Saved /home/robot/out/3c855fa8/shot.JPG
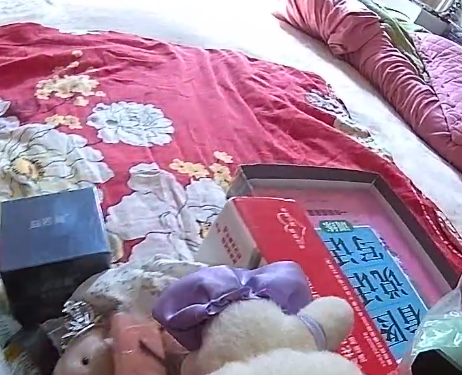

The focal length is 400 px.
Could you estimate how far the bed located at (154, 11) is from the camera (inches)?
35.2
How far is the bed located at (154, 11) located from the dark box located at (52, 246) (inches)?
31.8
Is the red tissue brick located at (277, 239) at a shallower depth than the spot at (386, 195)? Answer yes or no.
yes
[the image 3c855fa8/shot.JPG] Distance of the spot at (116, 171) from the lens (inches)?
15.6
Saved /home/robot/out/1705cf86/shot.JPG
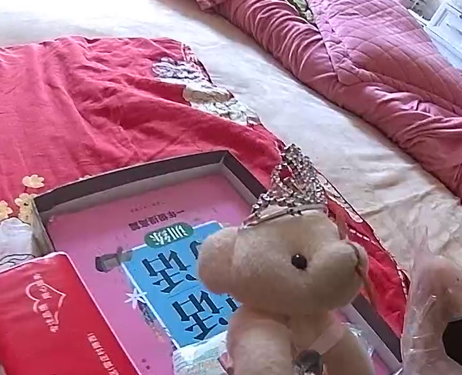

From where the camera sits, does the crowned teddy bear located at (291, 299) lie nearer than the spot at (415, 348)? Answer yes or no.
yes
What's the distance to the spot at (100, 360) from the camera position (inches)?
7.3
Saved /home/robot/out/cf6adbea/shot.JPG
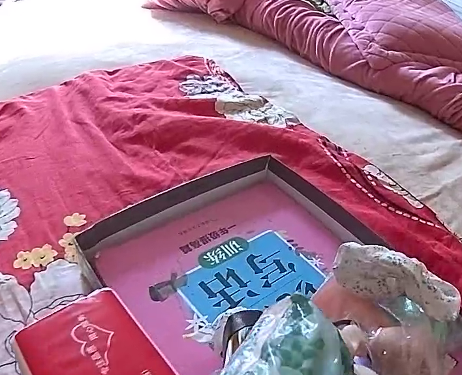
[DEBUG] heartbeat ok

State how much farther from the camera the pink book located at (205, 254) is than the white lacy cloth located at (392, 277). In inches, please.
3.8
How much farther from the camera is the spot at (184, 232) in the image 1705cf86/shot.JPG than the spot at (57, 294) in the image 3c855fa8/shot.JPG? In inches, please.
5.6
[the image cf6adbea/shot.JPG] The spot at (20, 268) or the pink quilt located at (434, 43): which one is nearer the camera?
spot at (20, 268)
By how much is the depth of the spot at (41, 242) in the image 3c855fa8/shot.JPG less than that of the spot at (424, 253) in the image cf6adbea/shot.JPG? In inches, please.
5.4
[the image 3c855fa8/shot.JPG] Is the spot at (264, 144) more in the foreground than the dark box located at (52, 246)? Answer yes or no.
no
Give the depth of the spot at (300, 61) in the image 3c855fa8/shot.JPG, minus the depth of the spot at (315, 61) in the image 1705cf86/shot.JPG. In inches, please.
5.0
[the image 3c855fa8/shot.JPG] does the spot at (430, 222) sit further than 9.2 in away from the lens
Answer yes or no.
yes
